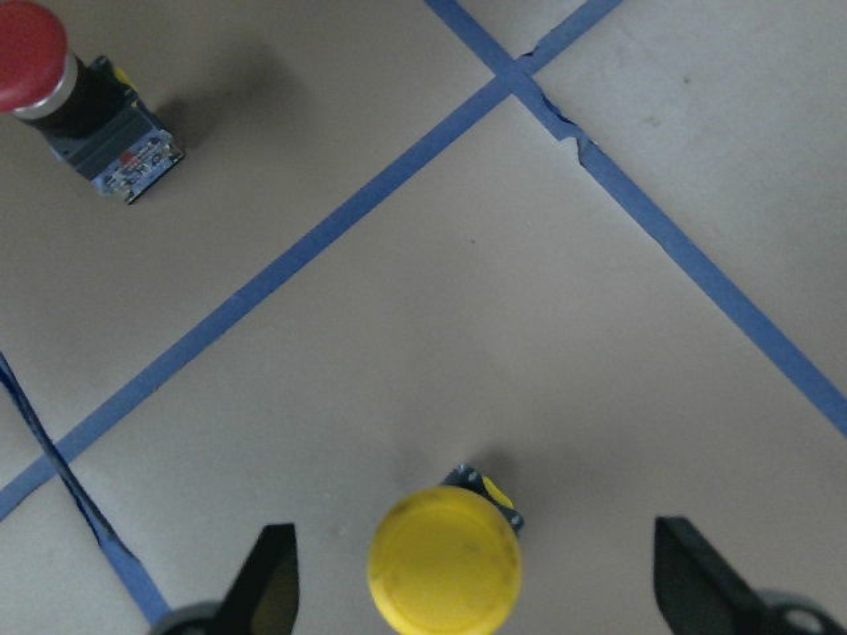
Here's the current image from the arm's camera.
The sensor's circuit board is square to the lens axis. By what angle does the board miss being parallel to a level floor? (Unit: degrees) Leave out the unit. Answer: 11
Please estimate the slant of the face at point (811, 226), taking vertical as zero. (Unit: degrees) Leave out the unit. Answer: 90
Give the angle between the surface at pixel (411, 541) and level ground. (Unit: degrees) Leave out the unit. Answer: 10
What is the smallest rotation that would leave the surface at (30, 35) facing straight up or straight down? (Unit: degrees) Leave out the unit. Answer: 12
